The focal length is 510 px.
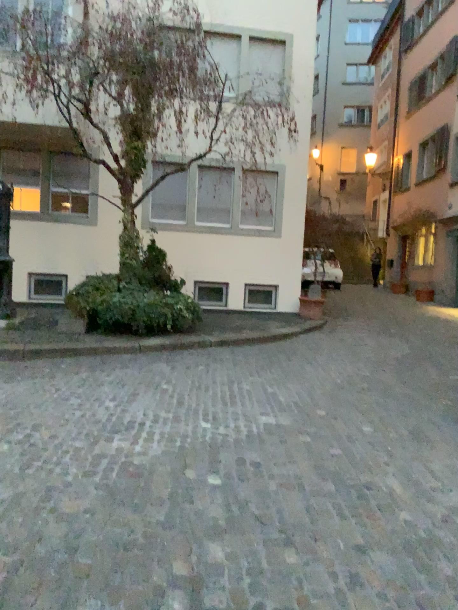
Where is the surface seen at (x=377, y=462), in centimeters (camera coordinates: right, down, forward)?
(99, 109, 336)

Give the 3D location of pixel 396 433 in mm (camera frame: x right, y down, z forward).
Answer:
(1309, 1056, 3943)

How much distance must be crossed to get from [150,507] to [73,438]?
43.2 inches

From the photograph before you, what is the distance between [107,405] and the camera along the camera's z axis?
412 centimetres

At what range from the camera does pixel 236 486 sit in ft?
9.43

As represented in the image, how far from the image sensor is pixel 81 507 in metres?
2.52

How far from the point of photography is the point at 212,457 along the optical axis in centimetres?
327

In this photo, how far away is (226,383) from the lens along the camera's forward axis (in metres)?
4.96

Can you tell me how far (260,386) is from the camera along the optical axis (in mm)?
4879

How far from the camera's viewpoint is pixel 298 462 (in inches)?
129

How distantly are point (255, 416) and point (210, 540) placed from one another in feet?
5.90

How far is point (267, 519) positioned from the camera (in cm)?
253

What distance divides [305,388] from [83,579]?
10.4 ft

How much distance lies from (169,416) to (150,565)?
6.17 feet

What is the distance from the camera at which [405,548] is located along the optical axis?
93.0 inches

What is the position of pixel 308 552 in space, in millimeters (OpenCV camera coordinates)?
(356, 1138, 2260)
